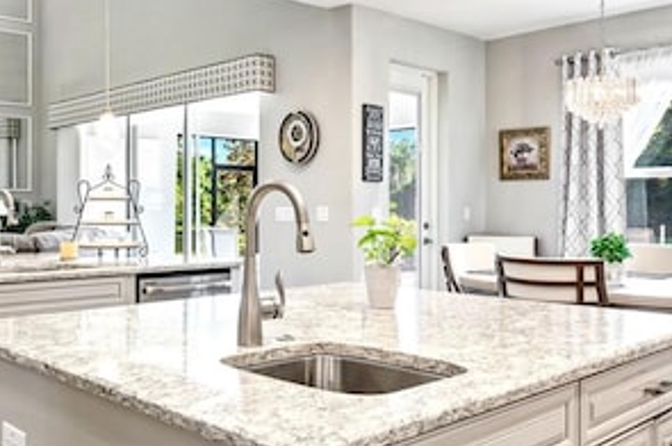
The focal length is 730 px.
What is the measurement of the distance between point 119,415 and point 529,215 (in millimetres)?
5753

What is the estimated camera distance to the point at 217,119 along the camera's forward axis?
6716mm

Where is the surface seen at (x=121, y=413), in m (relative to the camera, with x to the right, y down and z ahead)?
(-0.38, 0.33, 1.25)

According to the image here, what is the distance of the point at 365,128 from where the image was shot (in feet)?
17.9

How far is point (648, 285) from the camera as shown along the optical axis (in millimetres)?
4187

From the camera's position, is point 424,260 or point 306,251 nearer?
point 306,251

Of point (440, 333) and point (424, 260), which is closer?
point (440, 333)

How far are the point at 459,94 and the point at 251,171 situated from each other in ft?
6.34

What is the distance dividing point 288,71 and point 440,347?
441 centimetres

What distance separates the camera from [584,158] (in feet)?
20.5

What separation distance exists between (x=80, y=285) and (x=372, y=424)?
2.50 meters

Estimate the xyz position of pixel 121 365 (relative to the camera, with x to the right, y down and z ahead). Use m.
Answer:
(-0.41, 0.27, 1.37)

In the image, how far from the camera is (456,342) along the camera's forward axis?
5.61ft

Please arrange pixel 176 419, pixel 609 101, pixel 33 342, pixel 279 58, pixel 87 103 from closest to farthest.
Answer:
1. pixel 176 419
2. pixel 33 342
3. pixel 609 101
4. pixel 279 58
5. pixel 87 103

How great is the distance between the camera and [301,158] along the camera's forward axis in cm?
566

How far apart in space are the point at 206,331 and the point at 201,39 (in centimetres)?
511

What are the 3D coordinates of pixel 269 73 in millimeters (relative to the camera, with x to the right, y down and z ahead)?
(-548, -1201, 5842)

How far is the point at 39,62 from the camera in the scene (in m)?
8.98

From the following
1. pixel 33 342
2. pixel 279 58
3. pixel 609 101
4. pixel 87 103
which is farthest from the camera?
pixel 87 103

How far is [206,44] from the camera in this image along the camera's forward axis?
6.39 m

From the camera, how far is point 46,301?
312 cm

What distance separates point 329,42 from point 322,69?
0.21m

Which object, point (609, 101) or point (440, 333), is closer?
point (440, 333)
